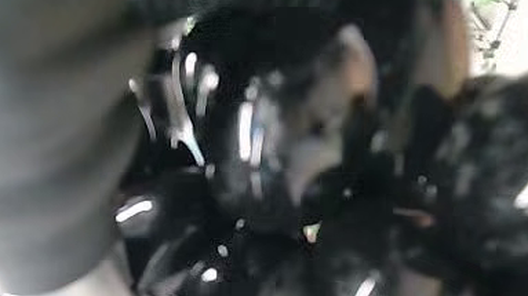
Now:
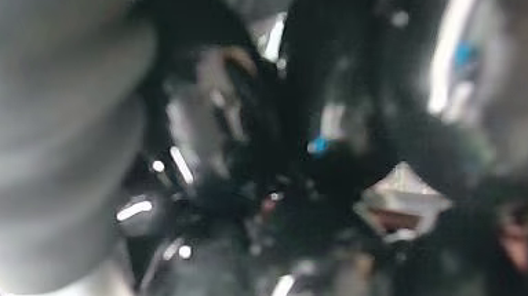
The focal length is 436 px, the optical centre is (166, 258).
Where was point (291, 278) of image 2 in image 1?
moved
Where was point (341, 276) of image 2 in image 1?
moved
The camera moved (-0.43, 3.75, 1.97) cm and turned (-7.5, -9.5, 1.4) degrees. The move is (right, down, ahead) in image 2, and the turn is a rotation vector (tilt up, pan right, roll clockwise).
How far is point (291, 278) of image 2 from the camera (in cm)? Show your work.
Same point in image 1: it moved, so can't triangulate
Depth ≈ 7.7 cm
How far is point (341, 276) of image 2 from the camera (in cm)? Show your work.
Same point in image 1: it moved, so can't triangulate
Depth ≈ 7.4 cm
